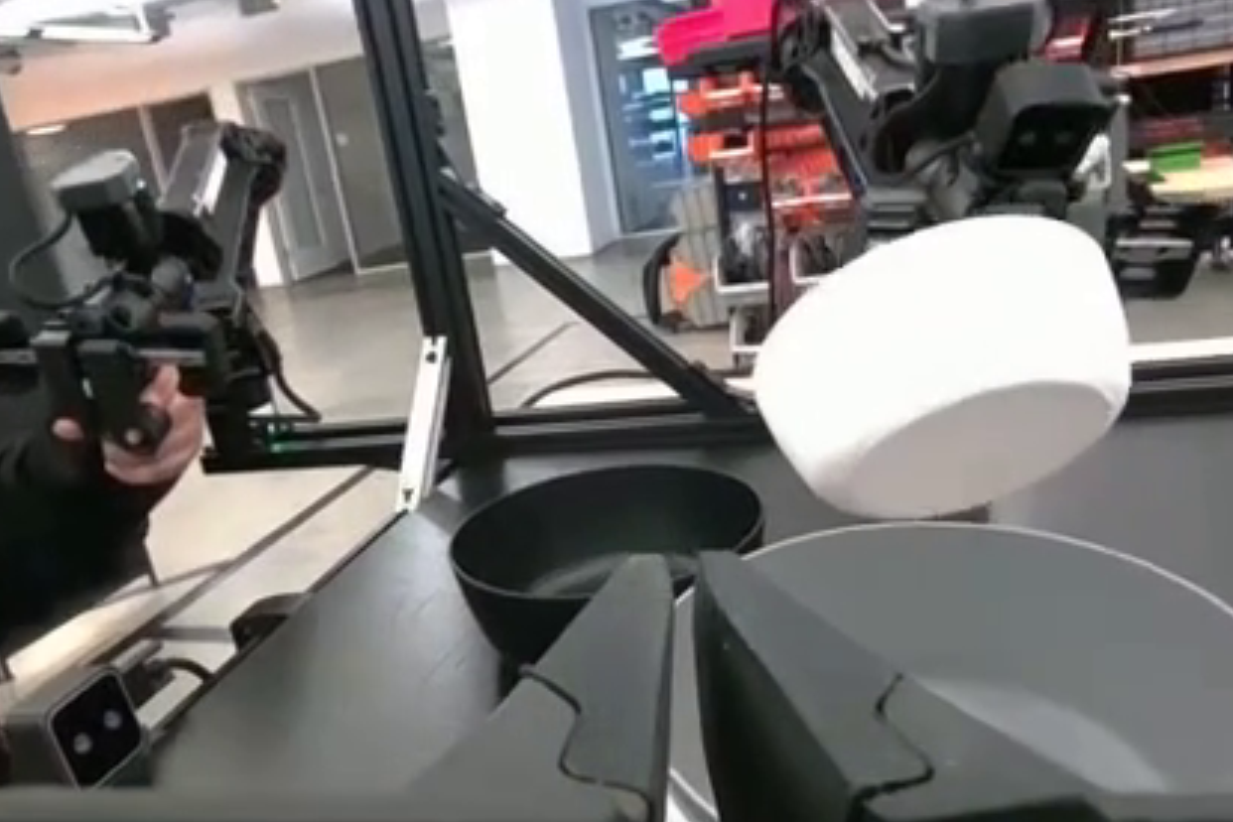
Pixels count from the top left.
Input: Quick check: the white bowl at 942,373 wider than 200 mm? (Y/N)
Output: N.
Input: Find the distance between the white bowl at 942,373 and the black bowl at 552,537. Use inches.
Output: My estimate is 9.9 in.
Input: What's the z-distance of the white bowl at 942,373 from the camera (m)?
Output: Somewhere near 0.370 m.
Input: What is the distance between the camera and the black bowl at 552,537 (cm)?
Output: Maybe 54.9 cm.
